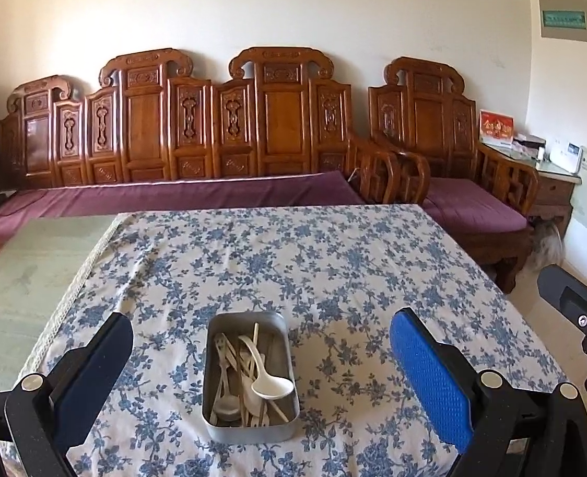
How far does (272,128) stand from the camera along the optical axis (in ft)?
4.950

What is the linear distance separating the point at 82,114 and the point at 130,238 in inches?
43.93

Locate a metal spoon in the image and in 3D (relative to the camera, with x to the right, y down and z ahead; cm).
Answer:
(227, 404), at (-8.5, 23.0, 39.6)

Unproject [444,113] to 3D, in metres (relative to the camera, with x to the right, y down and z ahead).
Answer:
(0.864, -0.686, 1.570)

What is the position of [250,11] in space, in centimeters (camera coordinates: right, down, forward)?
(-18.9, -112.8, 129.9)

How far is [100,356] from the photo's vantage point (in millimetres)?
83

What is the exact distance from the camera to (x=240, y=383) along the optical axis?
427 mm

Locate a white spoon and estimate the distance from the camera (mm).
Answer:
(271,383), 418 mm

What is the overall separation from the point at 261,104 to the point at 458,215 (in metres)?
1.040

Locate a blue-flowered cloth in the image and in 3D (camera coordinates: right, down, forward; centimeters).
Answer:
[315,276], at (4.8, 8.1, 69.1)

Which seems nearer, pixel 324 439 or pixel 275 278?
pixel 324 439

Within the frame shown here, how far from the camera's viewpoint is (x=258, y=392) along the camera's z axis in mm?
394

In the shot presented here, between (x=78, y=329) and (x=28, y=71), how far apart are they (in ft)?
5.753

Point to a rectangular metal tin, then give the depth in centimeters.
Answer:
(250,434), 34.1 centimeters

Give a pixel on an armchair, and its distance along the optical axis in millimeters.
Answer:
(461, 192), 1432 millimeters

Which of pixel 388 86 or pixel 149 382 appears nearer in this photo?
pixel 149 382

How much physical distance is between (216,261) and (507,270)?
1396 millimetres

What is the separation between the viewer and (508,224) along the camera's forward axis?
1183mm

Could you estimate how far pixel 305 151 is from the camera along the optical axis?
5.115 feet

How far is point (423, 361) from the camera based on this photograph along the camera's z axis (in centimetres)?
9.2

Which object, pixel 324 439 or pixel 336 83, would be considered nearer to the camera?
pixel 324 439

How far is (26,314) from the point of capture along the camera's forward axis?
494 millimetres
